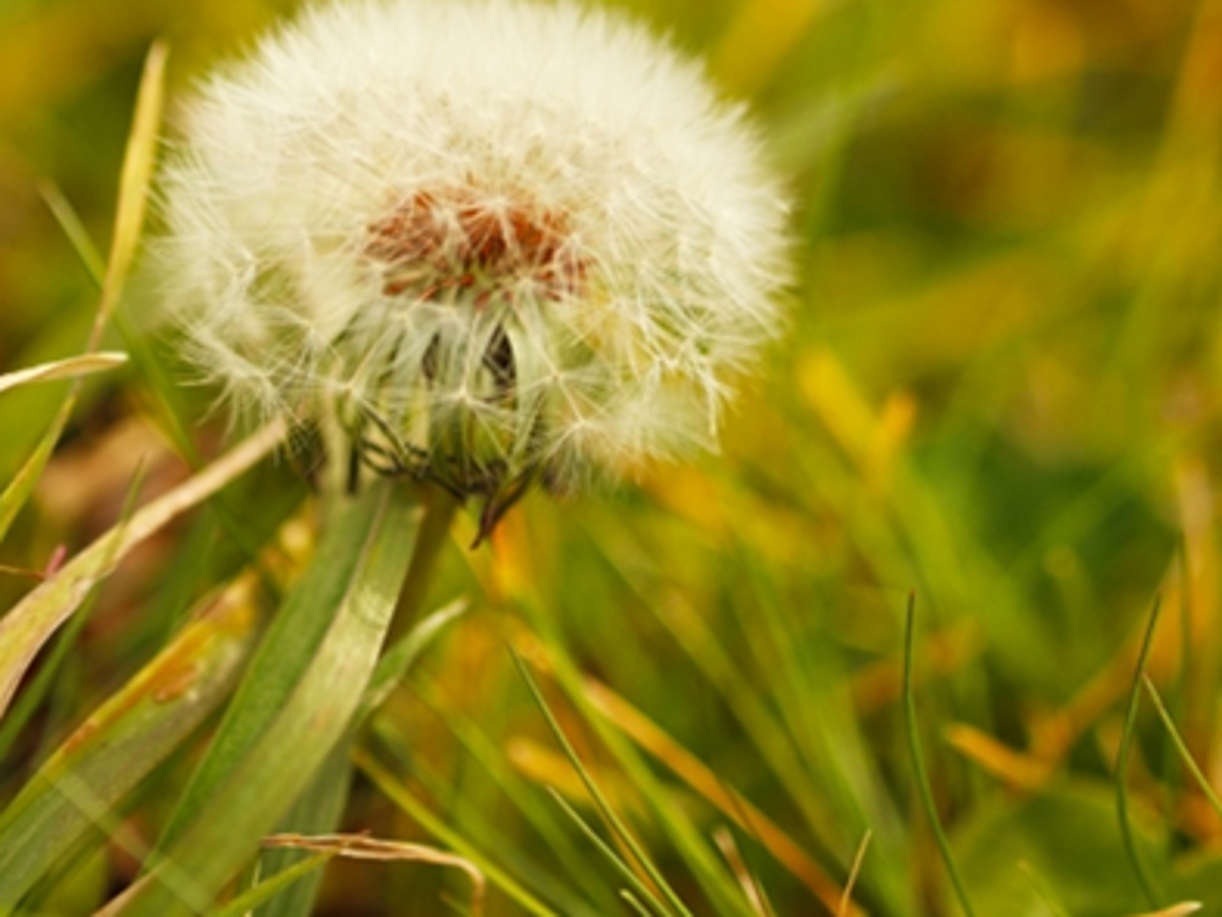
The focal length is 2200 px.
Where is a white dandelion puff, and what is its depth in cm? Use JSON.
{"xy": [477, 237], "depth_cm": 14.6}
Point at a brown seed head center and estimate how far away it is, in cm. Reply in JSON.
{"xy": [474, 247], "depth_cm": 14.6}
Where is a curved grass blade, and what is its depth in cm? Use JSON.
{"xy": [4, 676], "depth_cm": 14.0}
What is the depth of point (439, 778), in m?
0.175
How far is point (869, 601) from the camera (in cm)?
20.0
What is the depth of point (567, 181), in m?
0.149
